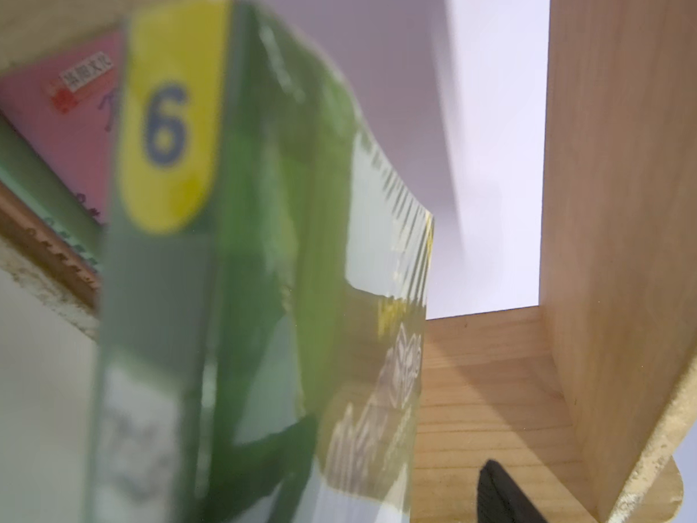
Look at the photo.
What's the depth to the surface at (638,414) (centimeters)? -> roughly 18.8 cm
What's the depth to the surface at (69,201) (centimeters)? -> roughly 12.2 cm
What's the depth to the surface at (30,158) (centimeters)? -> roughly 11.3 cm
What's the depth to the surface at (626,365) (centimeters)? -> roughly 19.6 cm
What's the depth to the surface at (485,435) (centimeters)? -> roughly 35.5 cm
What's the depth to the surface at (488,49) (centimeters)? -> roughly 38.7 cm
